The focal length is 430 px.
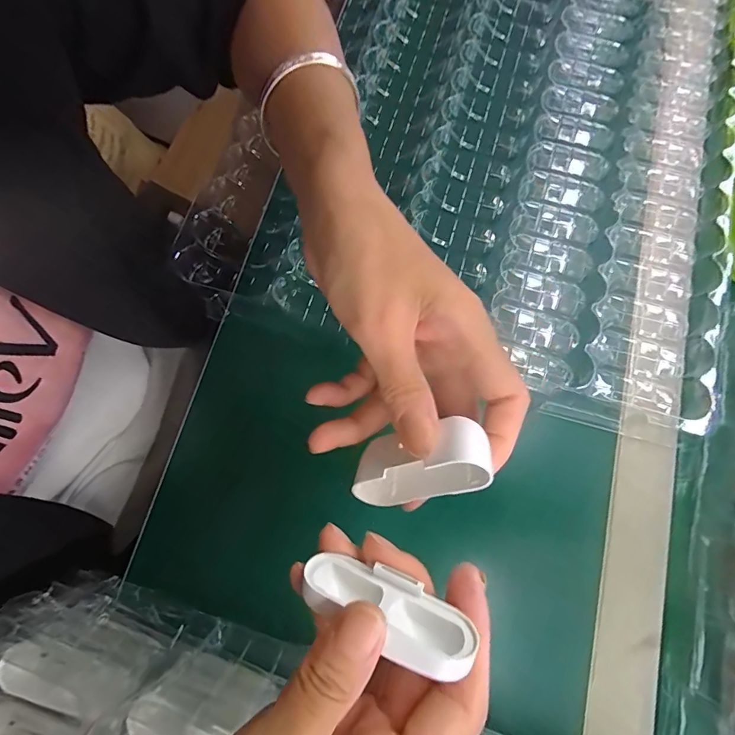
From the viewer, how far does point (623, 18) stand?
39.6cm

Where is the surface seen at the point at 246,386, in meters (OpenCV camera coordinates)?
(-0.095, 0.015, 0.338)

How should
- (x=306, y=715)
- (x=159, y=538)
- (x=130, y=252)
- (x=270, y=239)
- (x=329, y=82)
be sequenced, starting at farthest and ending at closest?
(x=270, y=239), (x=159, y=538), (x=130, y=252), (x=329, y=82), (x=306, y=715)

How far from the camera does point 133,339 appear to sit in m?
0.299

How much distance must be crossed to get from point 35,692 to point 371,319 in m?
0.259

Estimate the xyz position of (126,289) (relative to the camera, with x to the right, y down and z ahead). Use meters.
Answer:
(-0.156, -0.051, 0.277)

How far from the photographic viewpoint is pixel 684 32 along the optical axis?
392mm

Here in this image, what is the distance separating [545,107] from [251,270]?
285 millimetres

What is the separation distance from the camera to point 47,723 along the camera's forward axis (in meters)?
0.215

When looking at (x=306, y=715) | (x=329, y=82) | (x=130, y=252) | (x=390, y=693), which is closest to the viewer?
(x=306, y=715)

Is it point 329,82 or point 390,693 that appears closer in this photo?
point 390,693

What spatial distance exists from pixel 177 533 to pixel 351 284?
23.8cm

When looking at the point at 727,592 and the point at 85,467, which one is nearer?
the point at 727,592

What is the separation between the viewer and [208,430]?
0.334 m

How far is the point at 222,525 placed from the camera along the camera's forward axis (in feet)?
1.031

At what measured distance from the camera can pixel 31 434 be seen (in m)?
0.249

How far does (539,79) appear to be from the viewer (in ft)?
1.249

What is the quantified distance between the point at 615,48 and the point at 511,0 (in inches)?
4.18

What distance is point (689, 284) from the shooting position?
328 millimetres

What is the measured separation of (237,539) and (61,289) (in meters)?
0.199

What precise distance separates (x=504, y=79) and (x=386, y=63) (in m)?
0.106

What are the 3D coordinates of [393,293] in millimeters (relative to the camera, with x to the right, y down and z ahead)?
(10, -29, 169)
